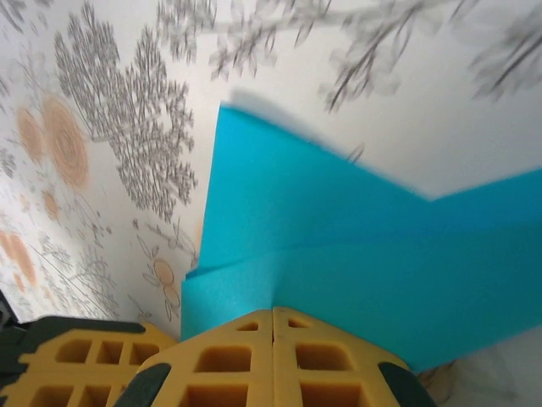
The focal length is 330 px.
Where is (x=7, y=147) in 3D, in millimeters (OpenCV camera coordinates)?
(-163, -34, 204)

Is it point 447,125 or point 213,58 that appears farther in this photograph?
point 213,58

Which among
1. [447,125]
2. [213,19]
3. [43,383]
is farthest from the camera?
[43,383]

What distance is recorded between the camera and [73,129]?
0.458 ft

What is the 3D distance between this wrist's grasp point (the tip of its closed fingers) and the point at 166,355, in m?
0.035

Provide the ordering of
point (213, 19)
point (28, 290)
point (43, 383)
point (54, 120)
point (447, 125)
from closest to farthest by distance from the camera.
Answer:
1. point (447, 125)
2. point (213, 19)
3. point (43, 383)
4. point (54, 120)
5. point (28, 290)

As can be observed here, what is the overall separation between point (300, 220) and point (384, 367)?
0.111 feet

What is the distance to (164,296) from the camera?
13.3cm

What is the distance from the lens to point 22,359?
10.8cm

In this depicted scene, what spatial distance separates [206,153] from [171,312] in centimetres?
7.4

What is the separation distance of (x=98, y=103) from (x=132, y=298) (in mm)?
87

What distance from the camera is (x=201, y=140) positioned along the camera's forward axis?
0.092 meters

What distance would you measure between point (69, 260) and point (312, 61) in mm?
192

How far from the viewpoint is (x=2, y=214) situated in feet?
0.871

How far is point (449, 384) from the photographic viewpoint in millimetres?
68

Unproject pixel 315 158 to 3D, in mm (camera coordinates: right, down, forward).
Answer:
(9, -9, 70)

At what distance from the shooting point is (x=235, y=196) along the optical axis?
0.088m

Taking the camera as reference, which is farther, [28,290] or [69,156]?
[28,290]

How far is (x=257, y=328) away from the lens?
0.265 feet

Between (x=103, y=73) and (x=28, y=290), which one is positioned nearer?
(x=103, y=73)

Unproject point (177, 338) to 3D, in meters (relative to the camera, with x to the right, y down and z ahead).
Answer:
(-0.039, 0.056, 0.137)

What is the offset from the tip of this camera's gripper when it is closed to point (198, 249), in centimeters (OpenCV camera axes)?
(-2.4, -1.9, 1.5)

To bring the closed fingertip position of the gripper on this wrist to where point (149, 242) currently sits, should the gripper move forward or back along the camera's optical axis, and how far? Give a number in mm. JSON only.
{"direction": "forward", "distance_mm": 34}

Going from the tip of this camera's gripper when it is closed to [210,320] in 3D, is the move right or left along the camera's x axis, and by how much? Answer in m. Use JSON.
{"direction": "left", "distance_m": 0.021}

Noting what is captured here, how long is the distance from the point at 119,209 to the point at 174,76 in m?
0.067

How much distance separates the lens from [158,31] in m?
0.090
